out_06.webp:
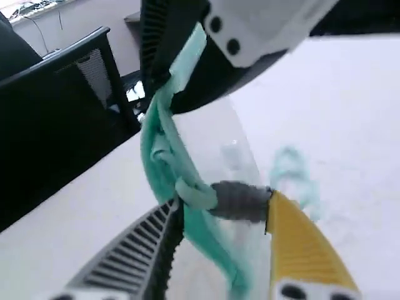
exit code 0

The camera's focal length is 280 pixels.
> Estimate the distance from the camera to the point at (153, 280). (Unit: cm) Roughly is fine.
9
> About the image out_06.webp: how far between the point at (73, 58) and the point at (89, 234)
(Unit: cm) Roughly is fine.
49
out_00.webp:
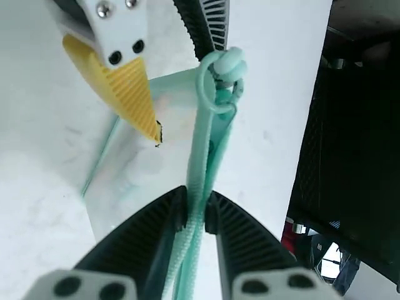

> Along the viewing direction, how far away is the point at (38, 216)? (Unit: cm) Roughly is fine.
28
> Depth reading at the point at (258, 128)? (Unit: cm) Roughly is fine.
46
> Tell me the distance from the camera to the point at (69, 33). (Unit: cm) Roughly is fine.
12
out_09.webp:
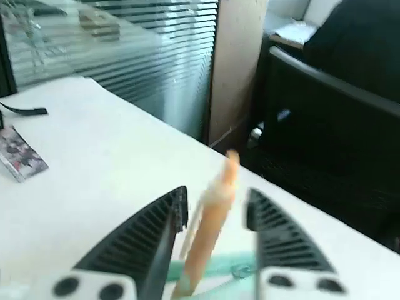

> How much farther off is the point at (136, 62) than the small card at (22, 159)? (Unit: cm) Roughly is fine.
50
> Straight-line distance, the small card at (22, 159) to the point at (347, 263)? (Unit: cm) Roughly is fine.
52
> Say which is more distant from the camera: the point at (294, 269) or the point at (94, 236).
point at (94, 236)
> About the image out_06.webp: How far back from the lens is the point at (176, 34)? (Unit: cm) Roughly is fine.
13
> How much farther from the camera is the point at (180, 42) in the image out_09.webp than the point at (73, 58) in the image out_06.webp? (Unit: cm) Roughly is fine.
39
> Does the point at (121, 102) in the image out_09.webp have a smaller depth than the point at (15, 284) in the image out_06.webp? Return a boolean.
false
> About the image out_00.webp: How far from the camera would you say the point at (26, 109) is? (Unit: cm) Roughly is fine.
25
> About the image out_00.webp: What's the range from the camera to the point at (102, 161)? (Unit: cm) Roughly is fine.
29
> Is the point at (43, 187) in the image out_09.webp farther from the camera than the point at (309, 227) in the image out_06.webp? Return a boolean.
true
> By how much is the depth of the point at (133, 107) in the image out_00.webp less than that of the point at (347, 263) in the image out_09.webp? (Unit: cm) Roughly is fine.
27
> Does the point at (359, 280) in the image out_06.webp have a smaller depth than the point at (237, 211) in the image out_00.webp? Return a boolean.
false
